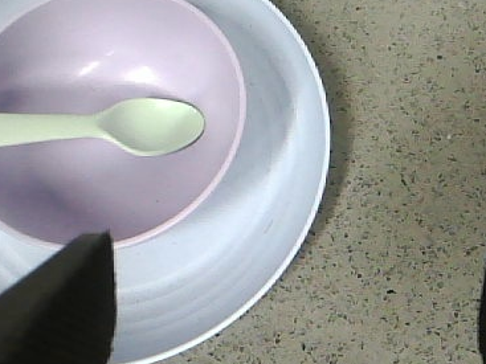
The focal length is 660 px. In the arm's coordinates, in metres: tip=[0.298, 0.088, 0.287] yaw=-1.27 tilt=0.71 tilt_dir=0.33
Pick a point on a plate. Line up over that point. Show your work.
Plate: at (191, 278)
Spot straight below the gripper: (306, 324)
Gap right in the picture ≈ -0.055 m
Gap up in the picture ≈ 0.020 m
Picture right, in the arm's axes = (cos(yaw), sin(yaw)) = (cos(-1.27), sin(-1.27)) = (0.296, -0.955)
Picture up, in the arm's axes = (-sin(yaw), cos(yaw)) = (0.955, 0.296)
Move = gap right · picture right + gap up · picture up = -0.055 · (0.296, -0.955) + 0.020 · (0.955, 0.296) = (0.003, 0.058) m
New position = tip + move = (0.298, 0.088) + (0.003, 0.058) = (0.301, 0.146) m
Distance to move = √(0.003² + 0.058²) = 0.058 m
Lined up already (within 0.02 m)? 0.058 ≥ 0.02, so no
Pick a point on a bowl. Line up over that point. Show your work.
Bowl: at (99, 46)
Spot straight below the gripper: (306, 324)
Gap right in the picture ≈ -0.110 m
Gap up in the picture ≈ 0.139 m
Picture right, in the arm's axes = (cos(yaw), sin(yaw)) = (cos(-1.27), sin(-1.27)) = (0.296, -0.955)
Picture up, in the arm's axes = (-sin(yaw), cos(yaw)) = (0.955, 0.296)
Move = gap right · picture right + gap up · picture up = -0.110 · (0.296, -0.955) + 0.139 · (0.955, 0.296) = (0.100, 0.146) m
New position = tip + move = (0.298, 0.088) + (0.100, 0.146) = (0.398, 0.234) m
Distance to move = √(0.100² + 0.146²) = 0.177 m
Lined up already (within 0.02 m)? 0.177 ≥ 0.02, so no
